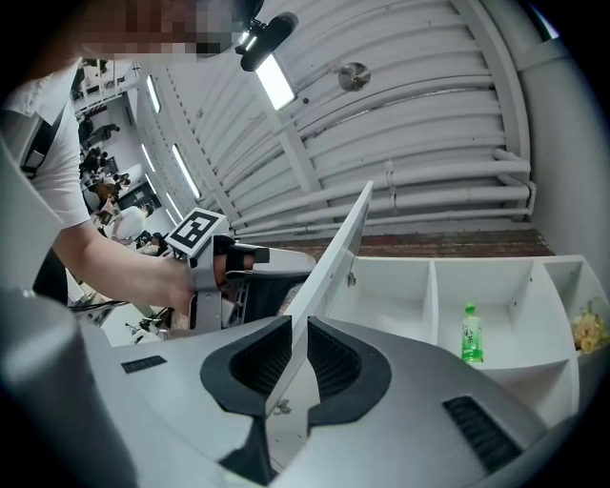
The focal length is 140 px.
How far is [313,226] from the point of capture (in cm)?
141.3

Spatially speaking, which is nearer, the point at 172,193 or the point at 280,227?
the point at 280,227

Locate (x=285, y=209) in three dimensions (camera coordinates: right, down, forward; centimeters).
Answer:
(-18.2, -37.0, 144.9)

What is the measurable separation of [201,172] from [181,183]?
188.1 cm

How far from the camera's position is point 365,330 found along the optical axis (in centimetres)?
7.9

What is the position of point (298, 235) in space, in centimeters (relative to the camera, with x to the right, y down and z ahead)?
(-5.4, -11.5, 178.0)

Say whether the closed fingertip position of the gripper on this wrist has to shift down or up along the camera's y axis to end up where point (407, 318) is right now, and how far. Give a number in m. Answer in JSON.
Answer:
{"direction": "down", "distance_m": 0.237}

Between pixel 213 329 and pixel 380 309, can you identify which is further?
pixel 380 309

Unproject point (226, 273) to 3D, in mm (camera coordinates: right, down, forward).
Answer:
(-84, 30, 145)

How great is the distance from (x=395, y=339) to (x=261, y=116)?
77.18 inches

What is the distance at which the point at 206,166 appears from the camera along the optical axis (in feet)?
6.988

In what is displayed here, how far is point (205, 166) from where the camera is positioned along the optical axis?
6.956 feet

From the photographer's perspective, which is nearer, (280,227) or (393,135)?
(393,135)

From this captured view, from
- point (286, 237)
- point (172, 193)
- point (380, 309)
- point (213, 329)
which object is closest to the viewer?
point (213, 329)

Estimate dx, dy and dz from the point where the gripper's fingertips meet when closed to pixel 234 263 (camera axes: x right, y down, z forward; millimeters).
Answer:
(-68, -33, 44)

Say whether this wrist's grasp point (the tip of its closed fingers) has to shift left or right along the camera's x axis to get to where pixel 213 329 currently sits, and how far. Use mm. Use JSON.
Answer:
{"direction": "left", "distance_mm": 83}

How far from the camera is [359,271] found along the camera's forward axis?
547mm

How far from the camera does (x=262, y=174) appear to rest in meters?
1.789

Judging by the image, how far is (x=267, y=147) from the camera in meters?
1.471

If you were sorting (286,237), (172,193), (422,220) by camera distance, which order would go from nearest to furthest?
(422,220), (286,237), (172,193)

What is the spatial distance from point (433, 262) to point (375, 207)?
2.310ft

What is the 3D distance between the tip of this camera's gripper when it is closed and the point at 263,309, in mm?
87

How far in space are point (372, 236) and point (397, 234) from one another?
20.9 cm

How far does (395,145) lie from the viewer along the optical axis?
911 mm

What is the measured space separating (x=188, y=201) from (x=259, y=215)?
3.480m

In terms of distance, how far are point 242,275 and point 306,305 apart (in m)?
0.079

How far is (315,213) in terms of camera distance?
1.293 m
